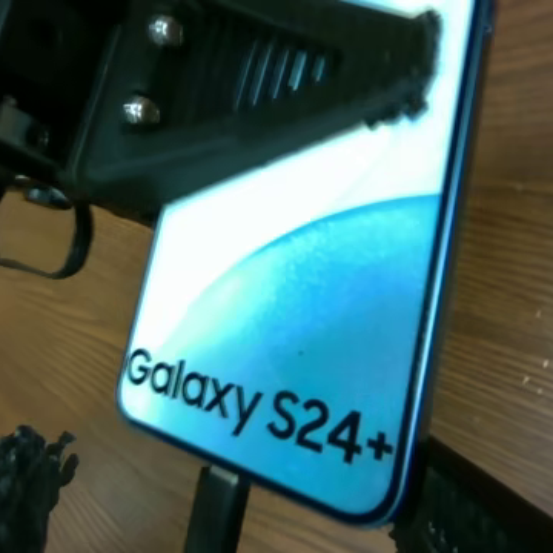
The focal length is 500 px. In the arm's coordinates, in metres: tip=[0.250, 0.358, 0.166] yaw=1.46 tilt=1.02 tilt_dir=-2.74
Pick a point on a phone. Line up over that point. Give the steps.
Phone: at (283, 360)
Where the gripper would land: (244, 458)
Error right in the picture ~ 0.010 m
Error up in the picture ~ 0.018 m
Picture right, in the arm's axes = (cos(yaw), sin(yaw)) = (cos(1.46), sin(1.46)) = (0.111, 0.994)
Picture up, in the arm's axes = (-sin(yaw), cos(yaw)) = (-0.994, 0.111)
Move = error right * picture right + error up * picture up = 0.010 * (0.111, 0.994) + 0.018 * (-0.994, 0.111) = (-0.017, 0.012) m
Goal = tip + move = (0.250, 0.358) + (-0.017, 0.012) = (0.233, 0.370) m
Distance to move = sqrt((-0.017)**2 + 0.012**2) = 0.021 m
Lined up already (within 0.02 m)? 0.021 >= 0.02, so no
